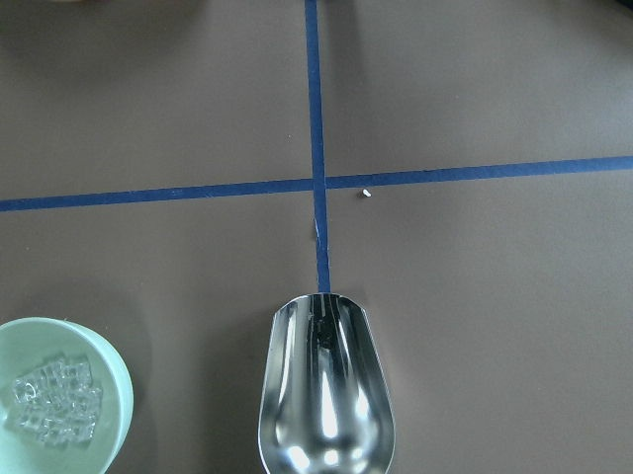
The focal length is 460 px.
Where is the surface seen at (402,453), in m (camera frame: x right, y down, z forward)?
(0.066, 0.171, 0.358)

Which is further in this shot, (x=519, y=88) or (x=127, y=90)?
(x=127, y=90)

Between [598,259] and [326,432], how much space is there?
24.5 centimetres

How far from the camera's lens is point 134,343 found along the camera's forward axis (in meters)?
0.384

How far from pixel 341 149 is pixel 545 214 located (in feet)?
0.551

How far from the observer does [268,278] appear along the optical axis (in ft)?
1.229

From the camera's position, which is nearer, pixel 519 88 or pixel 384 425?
pixel 384 425

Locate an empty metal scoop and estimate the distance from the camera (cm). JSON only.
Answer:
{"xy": [326, 396], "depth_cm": 34.1}

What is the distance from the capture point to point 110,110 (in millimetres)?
395

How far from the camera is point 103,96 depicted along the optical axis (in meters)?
0.396

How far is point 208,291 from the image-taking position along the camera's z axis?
37.9cm

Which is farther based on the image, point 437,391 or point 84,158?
point 84,158

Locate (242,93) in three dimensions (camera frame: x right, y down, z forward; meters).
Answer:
(-0.063, -0.120, 0.385)

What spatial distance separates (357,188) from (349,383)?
0.153 metres

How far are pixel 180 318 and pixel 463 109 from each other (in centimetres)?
28.7

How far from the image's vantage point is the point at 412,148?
369 mm

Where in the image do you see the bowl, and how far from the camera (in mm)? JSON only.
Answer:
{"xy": [112, 396], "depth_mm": 374}

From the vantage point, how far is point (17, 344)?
1.254ft

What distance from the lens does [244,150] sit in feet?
1.254
